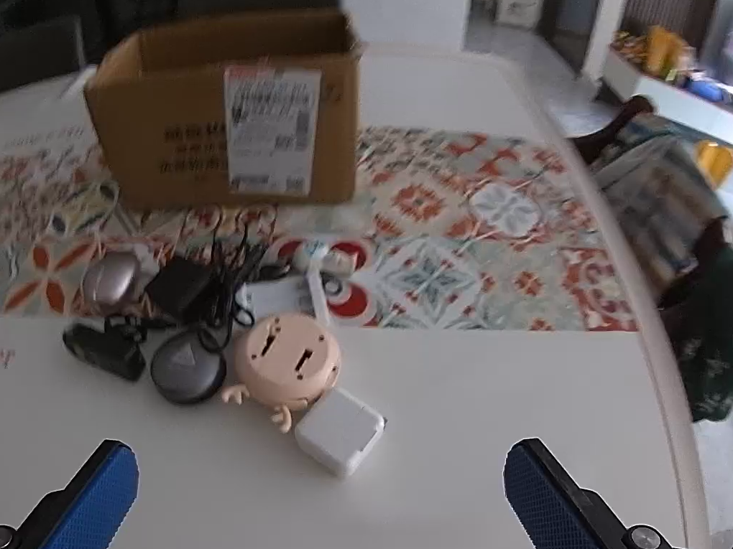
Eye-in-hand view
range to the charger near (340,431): 26.1 cm
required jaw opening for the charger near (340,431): 4.4 cm
